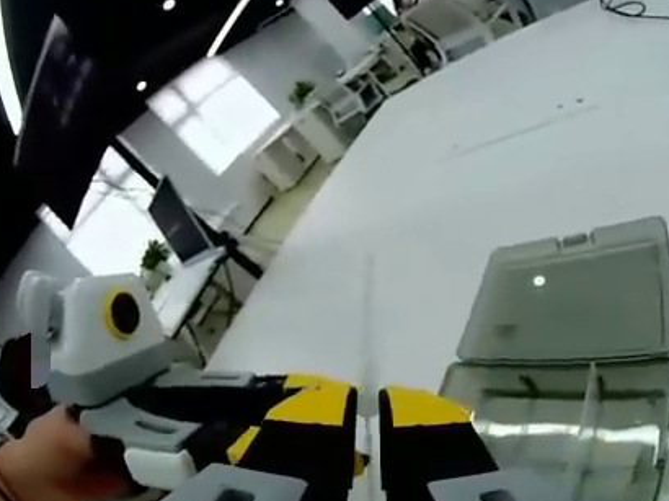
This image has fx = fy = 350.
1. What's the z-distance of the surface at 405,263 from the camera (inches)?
17.2 inches
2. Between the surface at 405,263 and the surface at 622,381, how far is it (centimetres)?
31.1 centimetres
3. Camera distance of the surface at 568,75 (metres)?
0.421 metres
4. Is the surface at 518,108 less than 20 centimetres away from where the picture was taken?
No
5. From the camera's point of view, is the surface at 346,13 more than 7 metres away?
No
